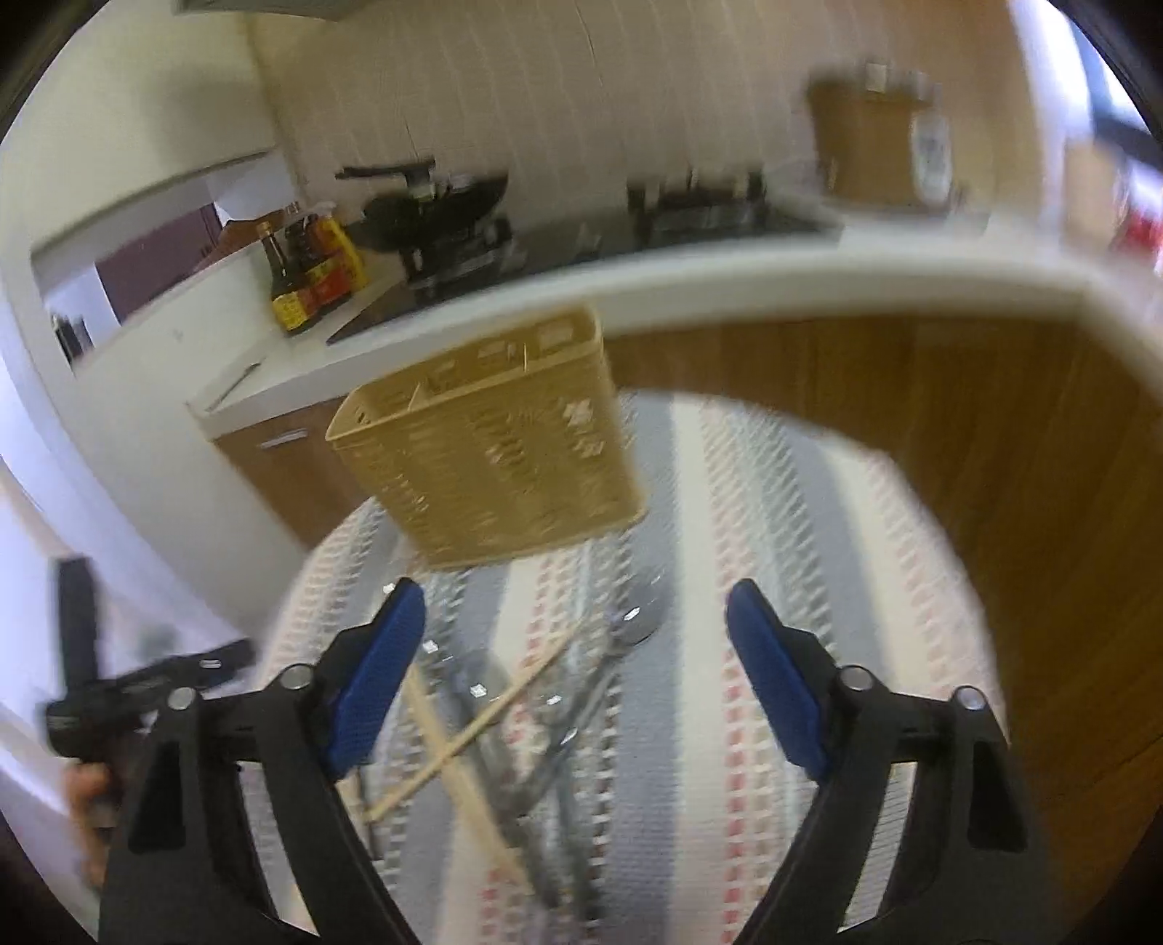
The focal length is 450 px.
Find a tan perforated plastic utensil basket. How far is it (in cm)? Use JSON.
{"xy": [491, 448], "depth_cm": 26.9}
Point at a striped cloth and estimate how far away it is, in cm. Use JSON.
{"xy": [692, 802], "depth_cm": 17.9}
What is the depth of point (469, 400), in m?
0.244
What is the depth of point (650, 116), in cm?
70.1
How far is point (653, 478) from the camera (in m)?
0.357
